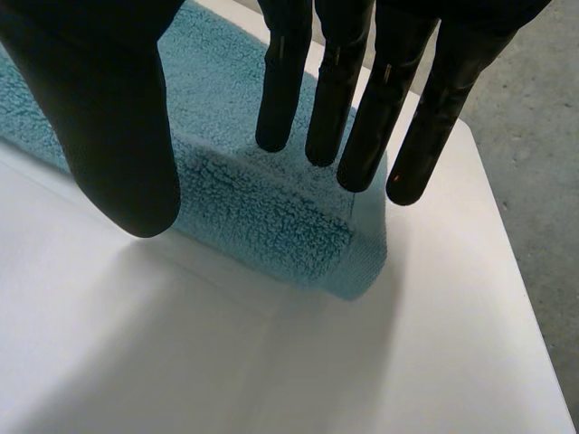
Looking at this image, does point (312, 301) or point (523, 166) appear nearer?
point (312, 301)

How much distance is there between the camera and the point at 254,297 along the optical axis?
0.135m

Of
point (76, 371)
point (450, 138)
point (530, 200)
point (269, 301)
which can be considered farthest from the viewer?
point (530, 200)

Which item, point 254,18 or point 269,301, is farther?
point 254,18

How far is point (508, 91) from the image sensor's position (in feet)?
1.726

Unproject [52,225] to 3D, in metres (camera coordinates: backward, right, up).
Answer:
(-0.120, -0.080, -0.004)

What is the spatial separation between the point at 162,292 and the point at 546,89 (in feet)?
1.994

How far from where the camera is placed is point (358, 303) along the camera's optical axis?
0.156 meters

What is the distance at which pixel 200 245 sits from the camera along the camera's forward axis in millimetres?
142

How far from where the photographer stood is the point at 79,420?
0.289ft

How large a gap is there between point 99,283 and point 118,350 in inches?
0.92

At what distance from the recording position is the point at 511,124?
0.545 m

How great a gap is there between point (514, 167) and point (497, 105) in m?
0.107

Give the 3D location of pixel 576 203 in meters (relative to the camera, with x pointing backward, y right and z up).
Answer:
(-0.566, 0.466, 0.016)

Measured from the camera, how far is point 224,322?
0.122m

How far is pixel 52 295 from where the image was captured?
105 mm

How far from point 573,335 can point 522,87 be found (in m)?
0.487

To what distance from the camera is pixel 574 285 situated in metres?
0.626

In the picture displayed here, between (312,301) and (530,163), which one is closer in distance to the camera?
(312,301)

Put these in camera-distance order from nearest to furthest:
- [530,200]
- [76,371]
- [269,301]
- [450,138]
[76,371]
[269,301]
[450,138]
[530,200]

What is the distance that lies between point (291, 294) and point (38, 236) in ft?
0.300

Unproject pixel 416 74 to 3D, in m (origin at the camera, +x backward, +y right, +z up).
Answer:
(-0.555, 0.204, 0.219)
